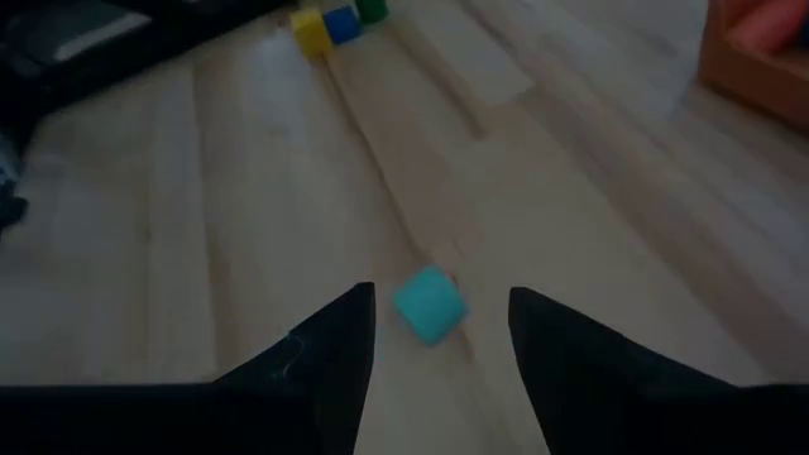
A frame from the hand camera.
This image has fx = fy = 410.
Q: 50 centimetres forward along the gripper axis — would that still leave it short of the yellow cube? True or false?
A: False
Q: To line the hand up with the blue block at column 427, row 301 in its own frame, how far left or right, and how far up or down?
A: Shift 0.1 centimetres to the left and 5.5 centimetres down.
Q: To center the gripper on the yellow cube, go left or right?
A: Confirmed: left.
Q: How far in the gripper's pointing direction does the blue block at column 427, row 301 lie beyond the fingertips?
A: About 9.4 centimetres along the axis.
